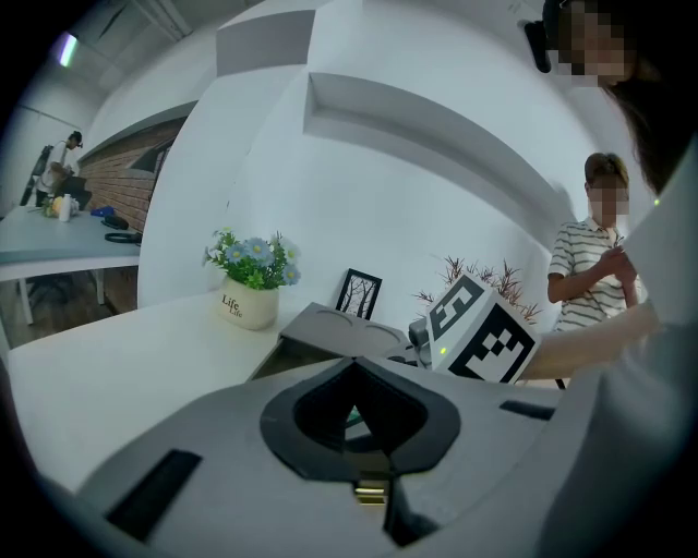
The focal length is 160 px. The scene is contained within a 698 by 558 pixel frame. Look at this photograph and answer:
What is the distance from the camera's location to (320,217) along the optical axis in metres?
0.508

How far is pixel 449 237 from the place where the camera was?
51.5 cm

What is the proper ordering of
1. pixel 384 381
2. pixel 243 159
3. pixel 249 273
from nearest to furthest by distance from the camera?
pixel 384 381 → pixel 249 273 → pixel 243 159

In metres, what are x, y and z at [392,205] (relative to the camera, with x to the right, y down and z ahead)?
(0.137, -0.237, 0.505)

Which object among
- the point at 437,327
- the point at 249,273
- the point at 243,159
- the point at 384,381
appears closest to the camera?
the point at 384,381

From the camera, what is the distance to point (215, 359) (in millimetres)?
169

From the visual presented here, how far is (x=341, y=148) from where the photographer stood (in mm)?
482

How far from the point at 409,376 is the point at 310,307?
0.299 metres

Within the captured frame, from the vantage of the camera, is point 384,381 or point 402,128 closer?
point 384,381

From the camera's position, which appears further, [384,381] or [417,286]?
[417,286]

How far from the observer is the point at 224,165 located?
30.4 centimetres

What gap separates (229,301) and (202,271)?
15.9 centimetres

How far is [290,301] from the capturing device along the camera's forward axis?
0.485 meters

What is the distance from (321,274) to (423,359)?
435 millimetres

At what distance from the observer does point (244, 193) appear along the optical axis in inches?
13.80

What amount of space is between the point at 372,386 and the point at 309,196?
55.1 centimetres

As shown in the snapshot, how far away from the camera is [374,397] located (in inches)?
3.19

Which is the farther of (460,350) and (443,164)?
(443,164)

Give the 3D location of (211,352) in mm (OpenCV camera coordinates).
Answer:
(-191, 103, 175)

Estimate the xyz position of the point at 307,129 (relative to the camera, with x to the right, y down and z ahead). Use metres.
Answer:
(-0.157, -0.543, 0.469)

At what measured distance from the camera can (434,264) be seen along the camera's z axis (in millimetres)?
525

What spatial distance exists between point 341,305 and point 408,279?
235 millimetres

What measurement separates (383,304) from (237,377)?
45.0cm
